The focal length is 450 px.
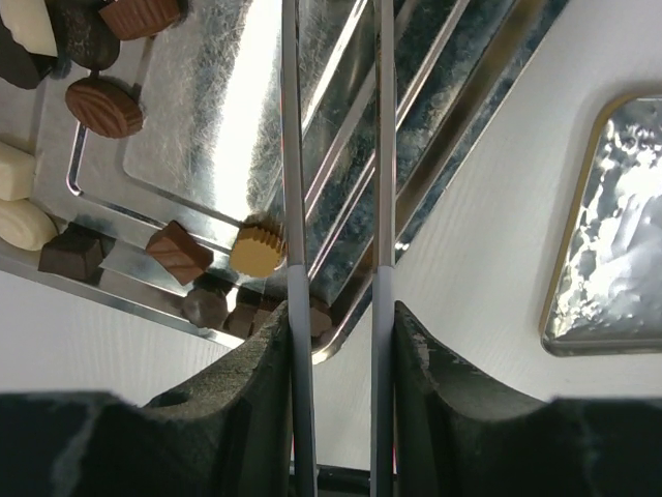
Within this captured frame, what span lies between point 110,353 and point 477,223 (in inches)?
10.82

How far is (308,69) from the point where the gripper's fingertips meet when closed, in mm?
138

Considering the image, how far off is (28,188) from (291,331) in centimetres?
22.3

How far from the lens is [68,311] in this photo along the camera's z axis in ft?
1.02

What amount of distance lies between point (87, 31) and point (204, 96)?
0.187ft

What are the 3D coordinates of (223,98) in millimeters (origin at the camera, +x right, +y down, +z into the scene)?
(-56, -79, 237)

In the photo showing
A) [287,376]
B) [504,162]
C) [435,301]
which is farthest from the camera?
[435,301]

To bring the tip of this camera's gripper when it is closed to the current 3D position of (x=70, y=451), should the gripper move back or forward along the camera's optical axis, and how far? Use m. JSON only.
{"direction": "back", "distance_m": 0.117}

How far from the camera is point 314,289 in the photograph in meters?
0.30

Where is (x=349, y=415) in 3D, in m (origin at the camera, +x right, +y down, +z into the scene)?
(0.015, 0.137, 0.365)

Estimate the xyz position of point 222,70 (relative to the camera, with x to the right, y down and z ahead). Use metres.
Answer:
(-0.055, -0.091, 0.230)

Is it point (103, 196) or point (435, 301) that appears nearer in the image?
point (103, 196)

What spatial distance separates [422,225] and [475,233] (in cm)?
3.8

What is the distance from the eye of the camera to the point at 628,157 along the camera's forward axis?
0.813 ft

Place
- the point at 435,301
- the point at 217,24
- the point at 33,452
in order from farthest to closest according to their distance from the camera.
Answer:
the point at 435,301 > the point at 217,24 > the point at 33,452

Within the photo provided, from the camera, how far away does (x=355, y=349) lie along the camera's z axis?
328mm

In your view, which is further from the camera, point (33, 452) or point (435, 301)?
point (435, 301)

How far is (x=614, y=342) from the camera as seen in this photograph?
31.7cm

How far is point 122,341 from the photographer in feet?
1.07

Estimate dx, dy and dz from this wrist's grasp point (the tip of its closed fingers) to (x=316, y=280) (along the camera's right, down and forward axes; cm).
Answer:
(-1.4, 0.2, 14.5)

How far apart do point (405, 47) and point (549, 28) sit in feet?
0.23

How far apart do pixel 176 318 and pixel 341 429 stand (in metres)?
0.17

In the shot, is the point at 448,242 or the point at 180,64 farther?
the point at 448,242

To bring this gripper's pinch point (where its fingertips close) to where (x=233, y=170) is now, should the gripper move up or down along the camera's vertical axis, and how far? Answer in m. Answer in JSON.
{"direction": "up", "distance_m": 0.063}

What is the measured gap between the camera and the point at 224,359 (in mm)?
95

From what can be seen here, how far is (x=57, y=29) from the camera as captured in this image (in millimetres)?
204

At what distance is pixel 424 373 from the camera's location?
84mm
